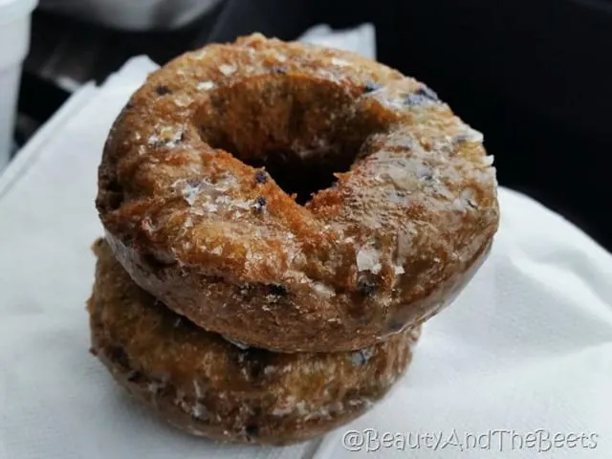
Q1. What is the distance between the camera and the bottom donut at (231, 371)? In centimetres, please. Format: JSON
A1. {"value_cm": 36.4}

